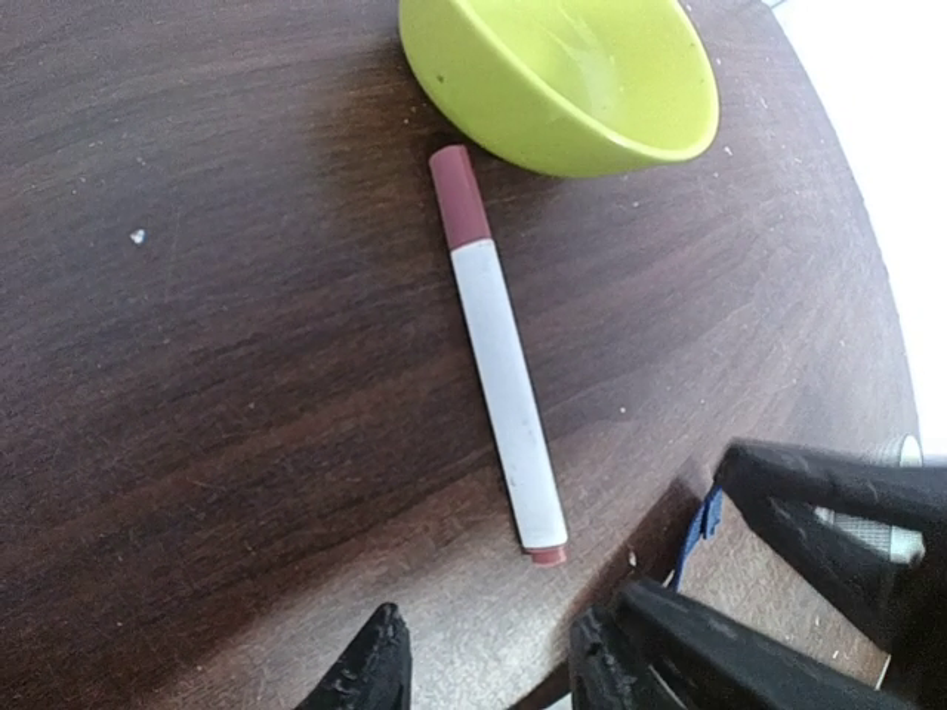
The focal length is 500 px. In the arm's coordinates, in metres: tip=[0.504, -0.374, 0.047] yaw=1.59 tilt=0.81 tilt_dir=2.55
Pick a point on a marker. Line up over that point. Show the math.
Marker: pixel (500, 370)
Where the gripper would land: (423, 594)
Error right in the picture ≈ 0.018 m
Error up in the picture ≈ 0.061 m
Picture right, in the arm's axes = (cos(yaw), sin(yaw)) = (cos(1.59), sin(1.59)) = (-0.019, 1.000)
Picture up, in the arm's axes = (-sin(yaw), cos(yaw)) = (-1.000, -0.019)
Move = error right × picture right + error up × picture up = 0.018 × (-0.019, 1.000) + 0.061 × (-1.000, -0.019) = (-0.061, 0.017) m
Goal = tip + move = (0.504, -0.374) + (-0.061, 0.017) = (0.443, -0.357) m
Distance to move = √((-0.061)² + 0.017²) = 0.063 m
Lined up already (within 0.02 m)? 0.063 ≥ 0.02, so no
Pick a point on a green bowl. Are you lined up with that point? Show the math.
Green bowl: pixel (570, 74)
Where the gripper would land: (423, 594)
Error right in the picture ≈ 0.044 m
Error up in the picture ≈ 0.177 m
Picture right, in the arm's axes = (cos(yaw), sin(yaw)) = (cos(1.59), sin(1.59)) = (-0.019, 1.000)
Picture up, in the arm's axes = (-sin(yaw), cos(yaw)) = (-1.000, -0.019)
Move = error right × picture right + error up × picture up = 0.044 × (-0.019, 1.000) + 0.177 × (-1.000, -0.019) = (-0.178, 0.041) m
Goal = tip + move = (0.504, -0.374) + (-0.178, 0.041) = (0.326, -0.333) m
Distance to move = √((-0.178)² + 0.041²) = 0.183 m
Lined up (within 0.02 m)? 0.183 ≥ 0.02, so no
